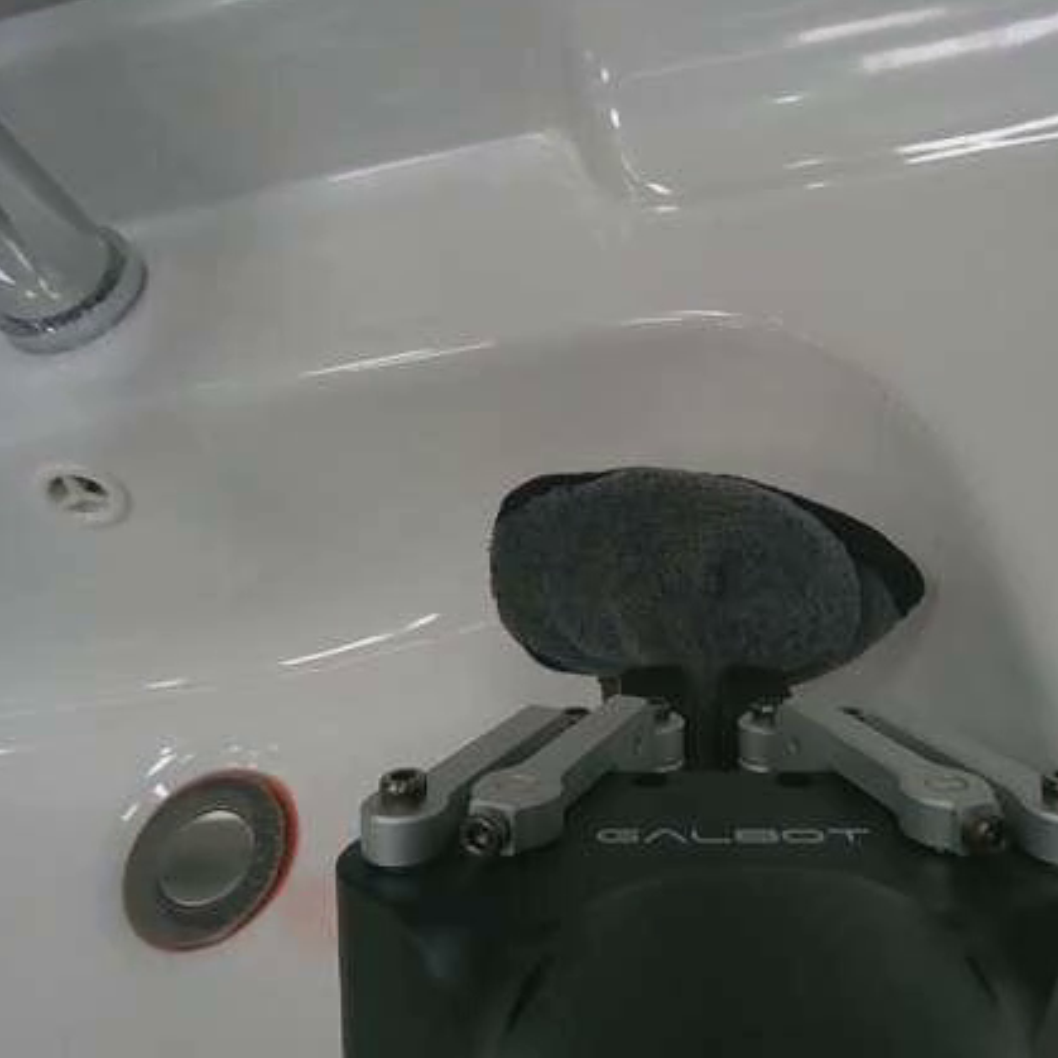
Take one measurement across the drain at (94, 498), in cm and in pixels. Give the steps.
Physical span ≈ 2.8 cm
Edge pixels: (40, 480), (128, 510)
Apparent span = √((128 - 40)² + (510 - 480)²) = 93 px
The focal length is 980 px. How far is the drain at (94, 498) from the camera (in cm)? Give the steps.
Distance from the camera = focal length · physical span / apparent span = 980 · 2.8 / 93 = 29.5 cm
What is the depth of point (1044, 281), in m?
0.252
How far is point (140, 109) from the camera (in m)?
0.313
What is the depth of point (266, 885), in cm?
32.0
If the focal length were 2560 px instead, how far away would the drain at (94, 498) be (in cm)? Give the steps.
Distance from the camera = focal length · physical span / apparent span = 2560 · 2.8 / 93 = 77.1 cm
